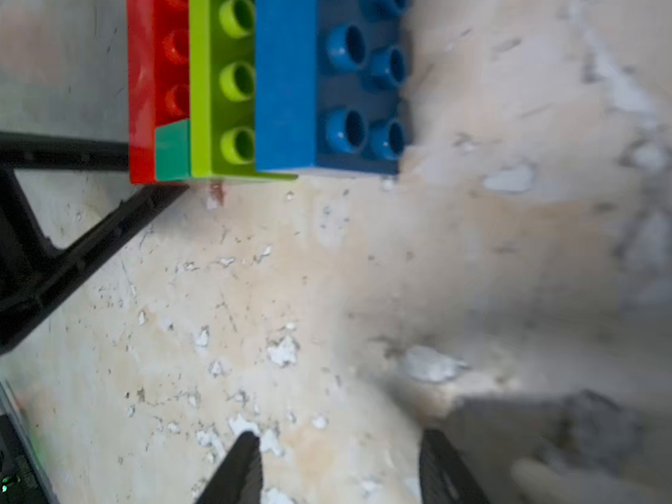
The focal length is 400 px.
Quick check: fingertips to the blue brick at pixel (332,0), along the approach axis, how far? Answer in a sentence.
Counting only the direction the gripper points, the blue brick at pixel (332,0) is ahead of the jaw tips by 2.7cm.
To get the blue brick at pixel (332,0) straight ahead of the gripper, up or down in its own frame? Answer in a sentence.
To aim directly at the blue brick at pixel (332,0), the end effector must shift, in its own frame, up.
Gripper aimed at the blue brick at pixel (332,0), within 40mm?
No
